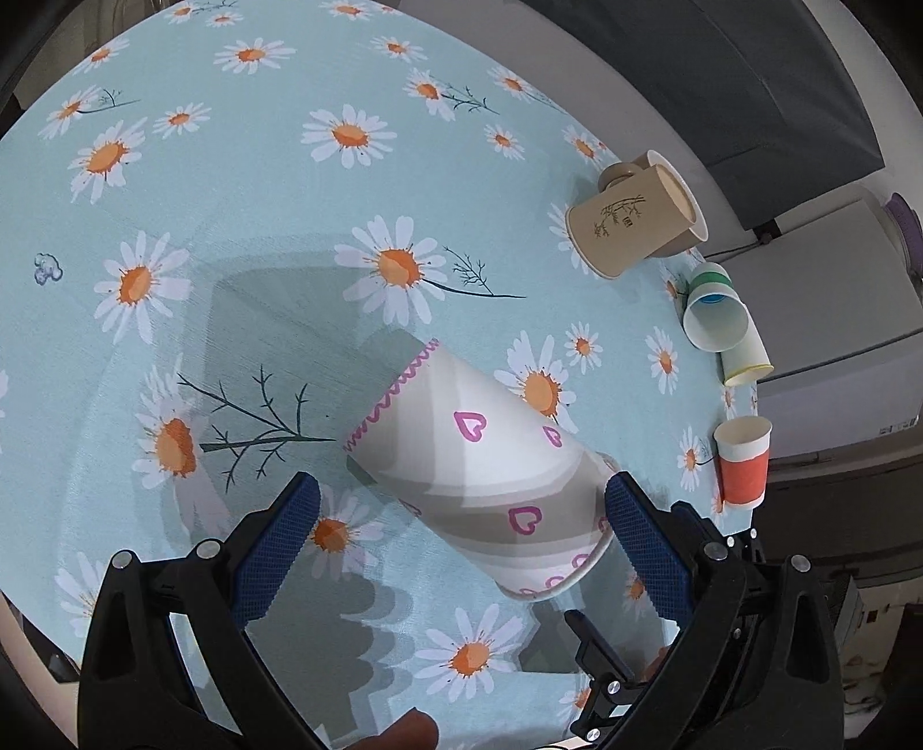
Q1. Which side of the heart-printed cup at column 485, row 469, right or left from the camera's view, is farther from the tan cup at column 642, row 209 for a hand to reach in?
A. right
B. left
A1. B

Q2. If this picture were projected onto a translucent screen, which side would the orange-banded cup at column 742, row 438 be on for someone watching from behind it: left or right?
A. left
B. right
A2. A

Q3. If I put my fingers on the right side of the orange-banded cup at column 742, row 438, from the camera's view, are they between the orange-banded cup at column 742, row 438 and the heart-printed cup at column 485, row 469?
A. no
B. yes
A3. A

